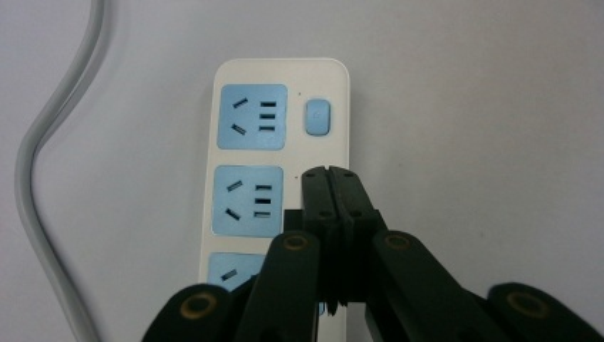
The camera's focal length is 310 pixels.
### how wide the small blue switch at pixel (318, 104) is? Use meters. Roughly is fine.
0.01 meters

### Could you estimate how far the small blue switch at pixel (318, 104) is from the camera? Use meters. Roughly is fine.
0.15 meters

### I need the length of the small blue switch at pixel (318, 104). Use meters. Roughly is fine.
0.02 meters

